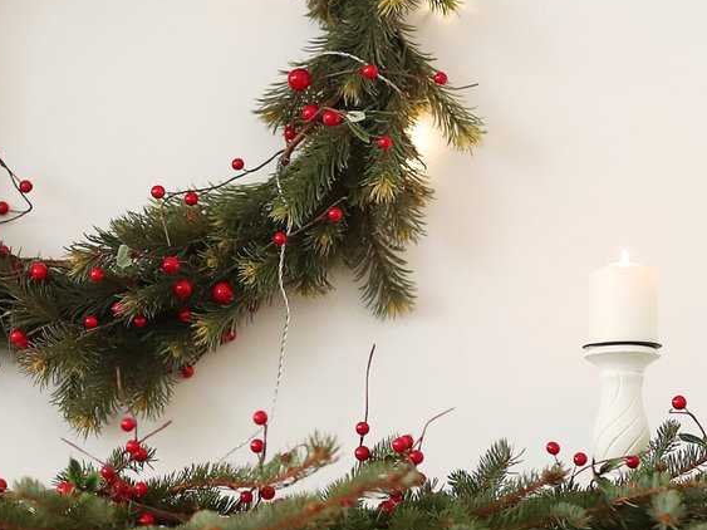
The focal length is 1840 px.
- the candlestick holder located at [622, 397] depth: 154.4 centimeters
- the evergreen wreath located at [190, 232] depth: 166.9 centimeters
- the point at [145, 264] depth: 165.8 centimeters
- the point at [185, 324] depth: 168.6 centimeters
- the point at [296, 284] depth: 170.8 centimeters
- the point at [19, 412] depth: 173.2 centimeters
